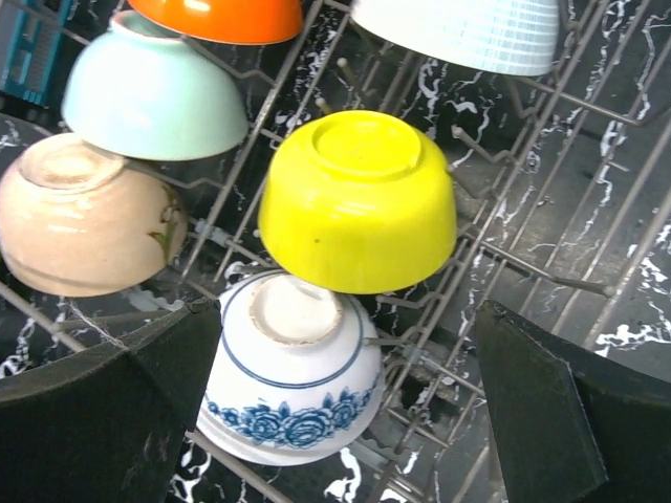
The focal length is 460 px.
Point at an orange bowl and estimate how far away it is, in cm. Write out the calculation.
Position in the image: (226, 21)
Edges: (154, 22), (302, 22)
Size in the image = 302 − 154 = 148 px
True size ≈ 9.6 cm
Distance from the camera = focal length × true size / size in the image = 460 × 9.6 / 148 = 29.8 cm
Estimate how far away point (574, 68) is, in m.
0.299
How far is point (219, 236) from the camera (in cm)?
35.2
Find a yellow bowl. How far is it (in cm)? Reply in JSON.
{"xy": [359, 209], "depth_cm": 20.7}
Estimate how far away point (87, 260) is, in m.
0.274
